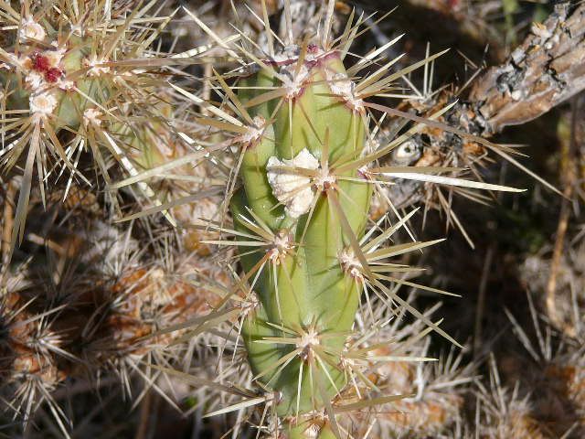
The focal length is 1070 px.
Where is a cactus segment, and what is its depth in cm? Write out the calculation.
Position in the image: (303, 224)
Edges: (297, 413), (305, 48)
Size in the image = √((305 - 297)² + (413 - 48)²) = 365 px
Real size ≈ 8.2 cm
Distance from the camera = focal length · real size / size in the image = 1070 · 8.2 / 365 = 24.0 cm
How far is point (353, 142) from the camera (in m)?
0.24
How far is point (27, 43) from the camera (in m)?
0.25
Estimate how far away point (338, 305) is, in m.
0.25
